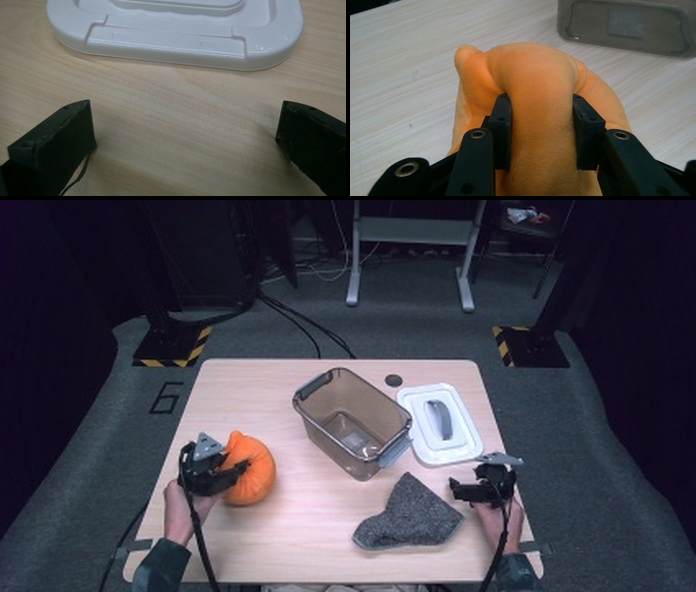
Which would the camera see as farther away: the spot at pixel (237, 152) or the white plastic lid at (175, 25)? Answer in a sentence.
Given the spot at pixel (237, 152) and the white plastic lid at (175, 25), the farther one from the lens is the white plastic lid at (175, 25).
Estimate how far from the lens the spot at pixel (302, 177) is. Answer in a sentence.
The distance from the camera to the spot at pixel (302, 177) is 92 mm.
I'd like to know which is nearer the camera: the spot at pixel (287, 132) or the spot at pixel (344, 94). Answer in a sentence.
Between the spot at pixel (287, 132) and the spot at pixel (344, 94), the one closer to the camera is the spot at pixel (287, 132).
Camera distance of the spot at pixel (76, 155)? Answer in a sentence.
In camera coordinates, the spot at pixel (76, 155) has a depth of 69 mm.
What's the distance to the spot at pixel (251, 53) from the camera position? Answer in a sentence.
The camera depth at the spot at pixel (251, 53) is 109 mm.
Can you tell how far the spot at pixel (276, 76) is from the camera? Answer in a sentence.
The picture puts the spot at pixel (276, 76) at a depth of 116 mm.
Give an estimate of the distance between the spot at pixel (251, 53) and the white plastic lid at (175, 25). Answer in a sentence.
The distance from the spot at pixel (251, 53) to the white plastic lid at (175, 25) is 51 mm.
